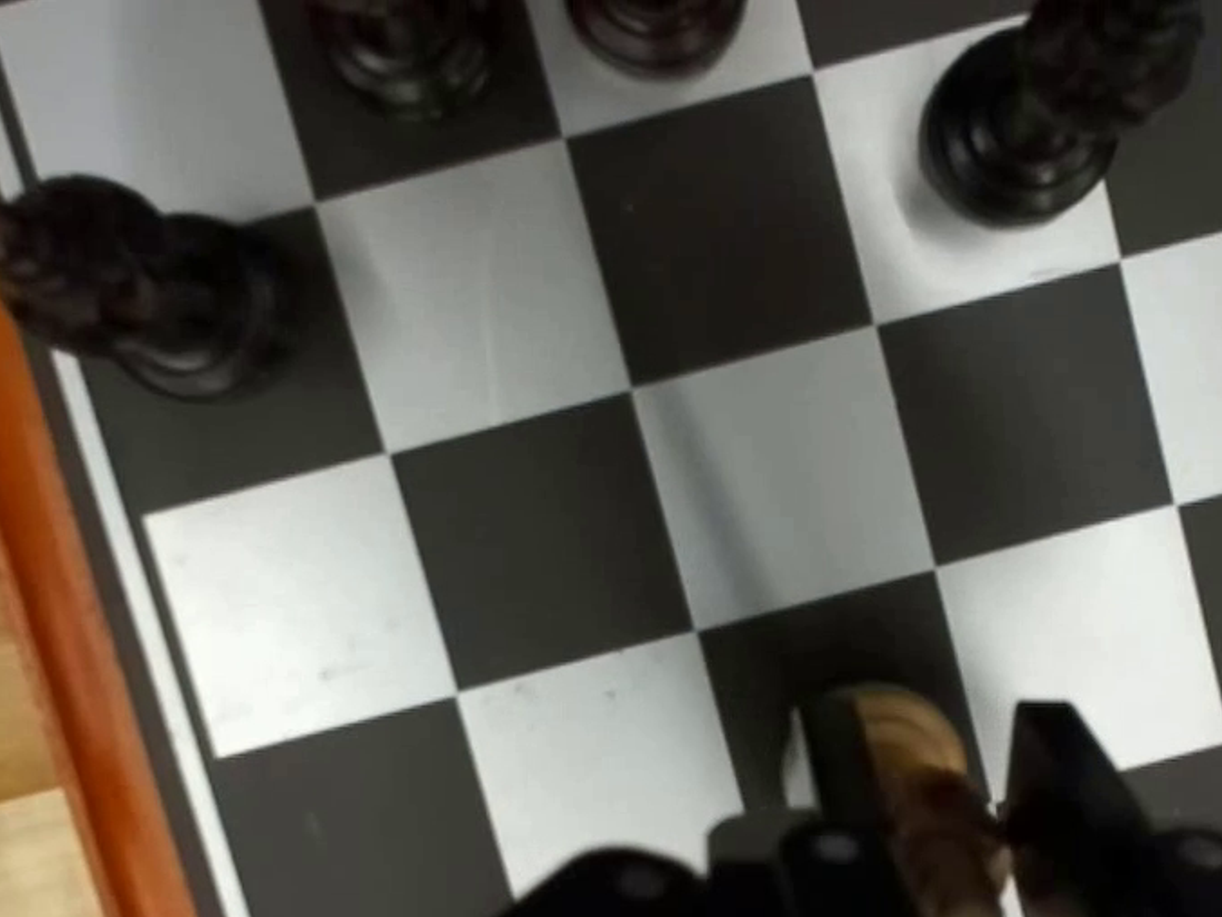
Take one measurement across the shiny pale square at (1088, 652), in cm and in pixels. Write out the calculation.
Actual size: about 4.0 cm
Edge pixels: (965, 686), (1203, 622)
Size in pixels = sqrt((1203 - 965)^2 + (686 - 622)^2) = 246 px
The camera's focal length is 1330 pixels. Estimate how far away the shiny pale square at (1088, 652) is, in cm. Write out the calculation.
Distance from the camera = focal length * actual size / size in pixels = 1330 * 4.0 / 246 = 21.6 cm
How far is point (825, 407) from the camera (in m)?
0.21
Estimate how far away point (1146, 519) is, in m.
0.21
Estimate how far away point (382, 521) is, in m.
0.21
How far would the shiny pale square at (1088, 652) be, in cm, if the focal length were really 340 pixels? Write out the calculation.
Distance from the camera = focal length * actual size / size in pixels = 340 * 4.0 / 246 = 5.5 cm
